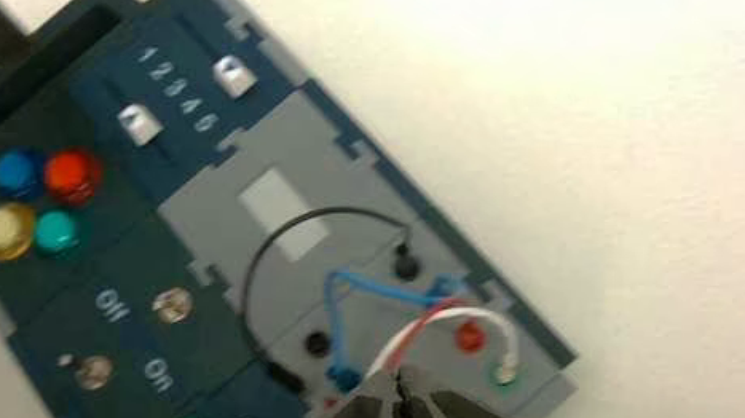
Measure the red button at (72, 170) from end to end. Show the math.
Physical span ≈ 3.0 cm
Edges: (72, 150), (72, 205)
Span in pixels = 205 − 150 = 55 px
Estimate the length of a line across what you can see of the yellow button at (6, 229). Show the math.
Physical span ≈ 3.1 cm
Edges: (6, 205), (6, 260)
Span in pixels = 260 − 205 = 55 px
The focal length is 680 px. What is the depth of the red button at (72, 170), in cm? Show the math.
Distance from the camera = focal length × physical span ÷ span in pixels = 680 × 3.0 ÷ 55 = 37.1 cm
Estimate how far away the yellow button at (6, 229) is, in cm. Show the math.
Distance from the camera = focal length × physical span ÷ span in pixels = 680 × 3.1 ÷ 55 = 38.3 cm
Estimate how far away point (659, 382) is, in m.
0.381
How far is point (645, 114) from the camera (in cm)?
41.7
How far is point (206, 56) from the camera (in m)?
0.380
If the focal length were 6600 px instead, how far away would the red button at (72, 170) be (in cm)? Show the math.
Distance from the camera = focal length × physical span ÷ span in pixels = 6600 × 3.0 ÷ 55 = 360.0 cm
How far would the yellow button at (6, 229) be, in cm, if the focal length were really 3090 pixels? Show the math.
Distance from the camera = focal length × physical span ÷ span in pixels = 3090 × 3.1 ÷ 55 = 174.2 cm
